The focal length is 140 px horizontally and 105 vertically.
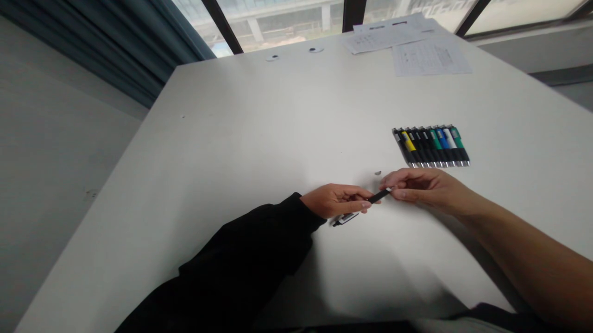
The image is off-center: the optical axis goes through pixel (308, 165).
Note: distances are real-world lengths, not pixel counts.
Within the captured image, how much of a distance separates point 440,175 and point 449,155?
153 mm

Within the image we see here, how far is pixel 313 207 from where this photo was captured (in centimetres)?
22.5

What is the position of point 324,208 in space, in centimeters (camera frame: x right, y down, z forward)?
(2.5, 8.6, 22.0)

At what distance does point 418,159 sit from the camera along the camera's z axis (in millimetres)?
314

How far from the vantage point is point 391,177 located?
22.6 centimetres

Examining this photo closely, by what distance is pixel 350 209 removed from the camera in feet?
0.712

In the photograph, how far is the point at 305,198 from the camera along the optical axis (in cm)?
24.2

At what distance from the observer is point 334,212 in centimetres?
21.9

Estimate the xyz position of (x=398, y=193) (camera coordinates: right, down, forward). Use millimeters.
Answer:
(127, 51, 205)

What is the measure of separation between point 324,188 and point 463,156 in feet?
1.031

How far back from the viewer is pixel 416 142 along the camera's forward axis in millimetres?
336

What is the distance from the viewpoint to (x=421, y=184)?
0.240 meters

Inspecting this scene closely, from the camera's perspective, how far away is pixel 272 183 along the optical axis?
13.31 inches

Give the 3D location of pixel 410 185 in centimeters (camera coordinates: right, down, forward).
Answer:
(17.6, 4.4, 25.1)
